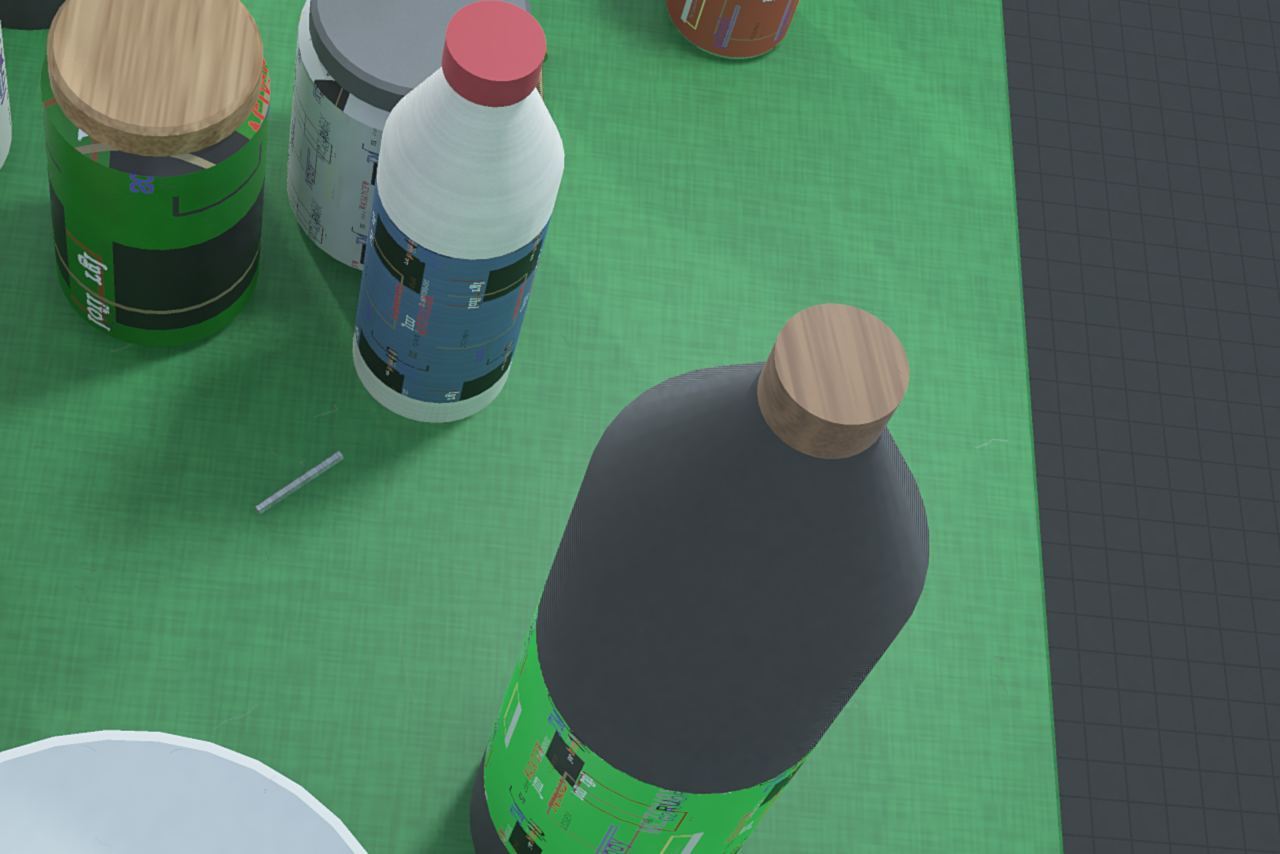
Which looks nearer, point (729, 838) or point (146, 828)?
point (729, 838)

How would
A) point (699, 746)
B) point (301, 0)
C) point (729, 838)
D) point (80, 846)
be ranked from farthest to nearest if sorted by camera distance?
point (301, 0), point (80, 846), point (729, 838), point (699, 746)

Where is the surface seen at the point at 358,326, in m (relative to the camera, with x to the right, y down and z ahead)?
(-0.101, -0.036, 0.782)

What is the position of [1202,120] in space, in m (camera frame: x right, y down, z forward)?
(0.554, -0.302, 2.153)

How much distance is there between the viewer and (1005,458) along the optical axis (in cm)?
83.6

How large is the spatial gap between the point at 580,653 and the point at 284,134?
359 mm

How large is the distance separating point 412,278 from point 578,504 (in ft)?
0.662

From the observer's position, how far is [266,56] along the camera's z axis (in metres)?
0.861

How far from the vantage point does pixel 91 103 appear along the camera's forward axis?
0.677 meters

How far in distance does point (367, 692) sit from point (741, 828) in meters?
0.168

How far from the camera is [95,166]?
27.28 inches

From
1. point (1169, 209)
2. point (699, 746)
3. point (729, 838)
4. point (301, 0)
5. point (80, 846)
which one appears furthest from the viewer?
point (1169, 209)

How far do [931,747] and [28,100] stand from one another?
41.5cm

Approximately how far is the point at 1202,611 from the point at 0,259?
1326 millimetres

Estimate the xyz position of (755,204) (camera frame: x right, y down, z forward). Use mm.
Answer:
(46, -89, 871)

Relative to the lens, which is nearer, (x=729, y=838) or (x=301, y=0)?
(x=729, y=838)

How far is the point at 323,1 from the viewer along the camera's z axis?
735 mm

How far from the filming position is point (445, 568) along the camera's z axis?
771 millimetres

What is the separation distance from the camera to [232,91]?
2.259ft

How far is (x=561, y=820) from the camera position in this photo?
633mm

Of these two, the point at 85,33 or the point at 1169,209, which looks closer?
the point at 85,33

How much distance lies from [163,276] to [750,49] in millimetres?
277

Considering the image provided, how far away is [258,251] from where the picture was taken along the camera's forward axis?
786 mm
